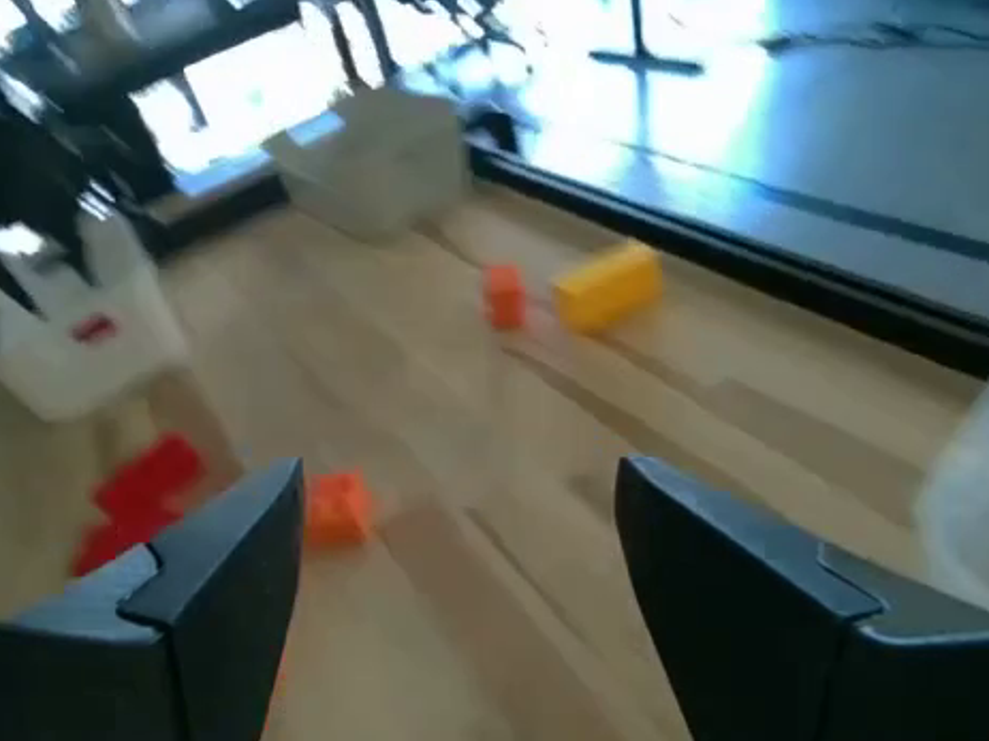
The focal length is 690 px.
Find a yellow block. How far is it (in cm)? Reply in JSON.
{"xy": [605, 289], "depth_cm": 43.1}
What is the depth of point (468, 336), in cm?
47.1
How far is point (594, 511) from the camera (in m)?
0.331
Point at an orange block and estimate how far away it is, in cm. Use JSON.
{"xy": [338, 494], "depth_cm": 35.9}
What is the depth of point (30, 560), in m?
0.420
